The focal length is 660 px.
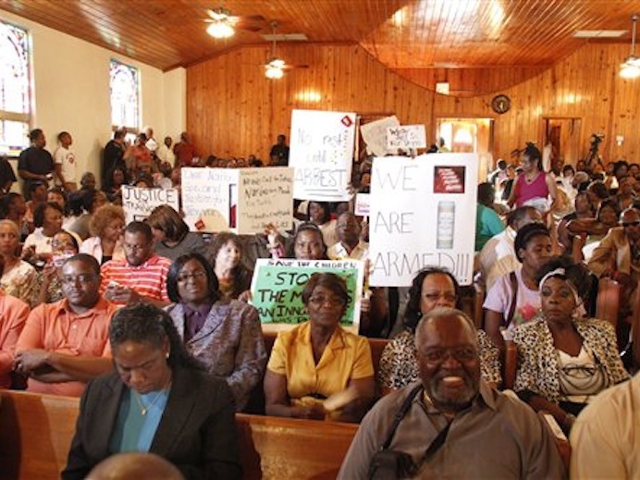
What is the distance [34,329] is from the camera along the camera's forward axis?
3.11m

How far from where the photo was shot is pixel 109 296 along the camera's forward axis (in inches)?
143

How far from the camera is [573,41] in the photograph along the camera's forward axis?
47.9ft

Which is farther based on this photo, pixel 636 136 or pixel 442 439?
pixel 636 136

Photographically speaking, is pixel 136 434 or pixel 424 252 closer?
pixel 136 434

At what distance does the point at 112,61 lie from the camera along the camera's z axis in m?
12.9

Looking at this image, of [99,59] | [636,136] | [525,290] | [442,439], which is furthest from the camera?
[636,136]

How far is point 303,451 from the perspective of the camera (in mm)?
2458

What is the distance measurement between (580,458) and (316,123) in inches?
153

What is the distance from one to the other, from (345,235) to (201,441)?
2.78m

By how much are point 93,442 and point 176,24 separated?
10.8m

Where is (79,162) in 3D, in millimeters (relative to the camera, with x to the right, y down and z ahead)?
(-4317, -1392, 11743)

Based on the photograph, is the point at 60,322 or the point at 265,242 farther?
the point at 265,242

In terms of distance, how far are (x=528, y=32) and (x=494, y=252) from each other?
390 inches

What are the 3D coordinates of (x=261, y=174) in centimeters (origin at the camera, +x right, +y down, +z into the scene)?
(-46, -51, 511)

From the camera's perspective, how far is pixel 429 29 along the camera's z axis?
13.0 meters

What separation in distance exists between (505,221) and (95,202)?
13.0ft

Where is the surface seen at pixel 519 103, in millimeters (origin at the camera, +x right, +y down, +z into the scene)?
(4825, -3315, 16008)

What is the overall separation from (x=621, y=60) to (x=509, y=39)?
3554 millimetres

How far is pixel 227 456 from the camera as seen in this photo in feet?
7.36

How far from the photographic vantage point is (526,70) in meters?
17.4

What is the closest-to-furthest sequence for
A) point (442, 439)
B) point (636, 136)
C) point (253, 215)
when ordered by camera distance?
point (442, 439)
point (253, 215)
point (636, 136)

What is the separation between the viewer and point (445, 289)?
9.73ft
